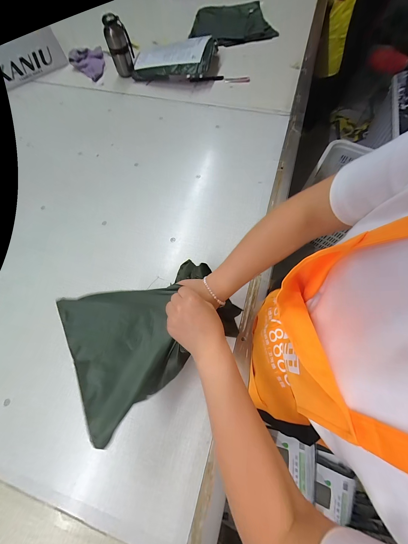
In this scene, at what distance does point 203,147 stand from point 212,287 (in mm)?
575

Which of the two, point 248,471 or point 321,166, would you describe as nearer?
point 248,471

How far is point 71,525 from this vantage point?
0.375 metres

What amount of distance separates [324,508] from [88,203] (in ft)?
4.185

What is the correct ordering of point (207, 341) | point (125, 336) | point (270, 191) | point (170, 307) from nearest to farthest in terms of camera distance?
1. point (207, 341)
2. point (170, 307)
3. point (125, 336)
4. point (270, 191)

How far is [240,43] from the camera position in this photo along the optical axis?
973 millimetres

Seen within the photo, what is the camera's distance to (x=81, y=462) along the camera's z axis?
0.414 metres

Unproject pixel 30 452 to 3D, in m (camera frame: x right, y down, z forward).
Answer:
(-0.361, 0.376, 0.424)

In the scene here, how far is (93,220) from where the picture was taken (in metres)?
0.639

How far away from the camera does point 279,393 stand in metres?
0.357

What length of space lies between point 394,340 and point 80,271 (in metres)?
0.669

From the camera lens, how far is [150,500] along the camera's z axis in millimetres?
386

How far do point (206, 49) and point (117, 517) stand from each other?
1.296m

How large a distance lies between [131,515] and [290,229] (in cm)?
58.6

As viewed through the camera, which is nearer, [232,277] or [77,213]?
[232,277]

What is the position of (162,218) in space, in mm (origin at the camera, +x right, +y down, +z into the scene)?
(-123, -162, 611)

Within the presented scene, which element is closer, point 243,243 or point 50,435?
point 243,243

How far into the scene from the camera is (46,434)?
0.439 meters

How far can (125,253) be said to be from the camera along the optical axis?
1.909ft

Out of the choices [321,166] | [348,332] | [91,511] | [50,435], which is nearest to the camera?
[348,332]

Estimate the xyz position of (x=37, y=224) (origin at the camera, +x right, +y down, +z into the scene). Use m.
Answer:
(-0.523, -0.150, 0.641)

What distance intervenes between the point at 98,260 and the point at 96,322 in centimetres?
29.9

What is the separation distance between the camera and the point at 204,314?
0.926 feet
